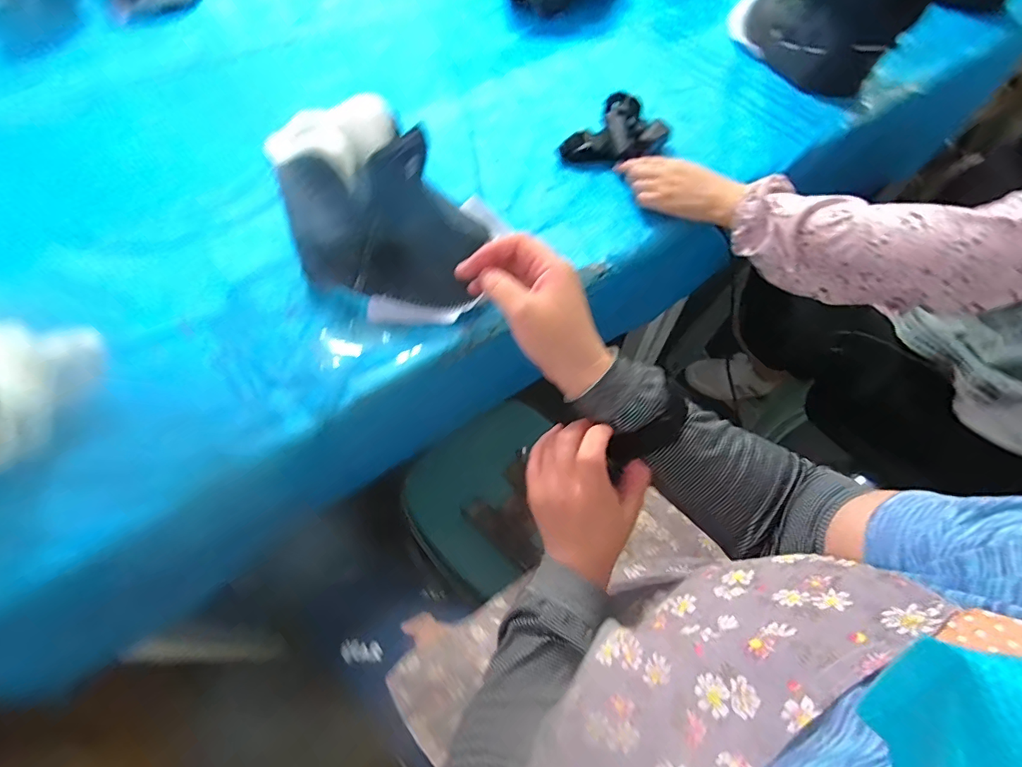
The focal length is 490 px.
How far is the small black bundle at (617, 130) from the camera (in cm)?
69.4
